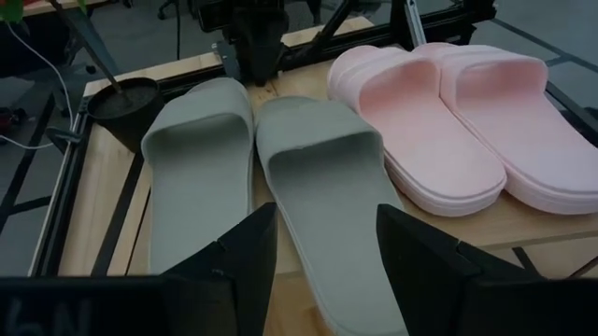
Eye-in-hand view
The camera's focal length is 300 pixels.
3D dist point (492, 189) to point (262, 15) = 30 centimetres.
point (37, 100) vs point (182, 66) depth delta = 164 centimetres.
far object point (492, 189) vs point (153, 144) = Point (153, 144).
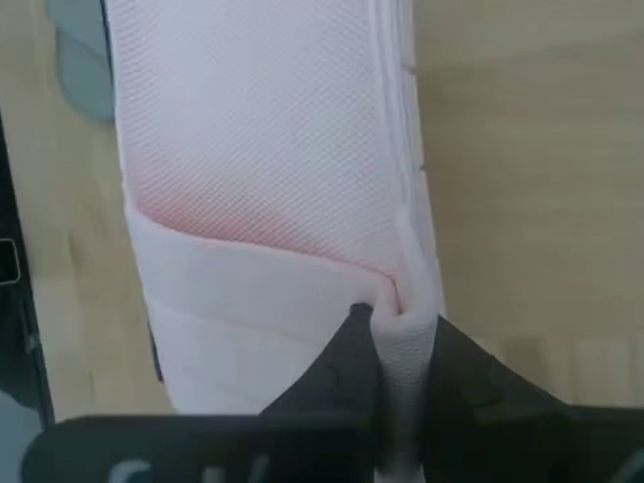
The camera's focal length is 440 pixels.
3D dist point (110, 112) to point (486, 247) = 34 centimetres.
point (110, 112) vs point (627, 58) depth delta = 23 centimetres.
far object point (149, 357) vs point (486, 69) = Point (149, 357).
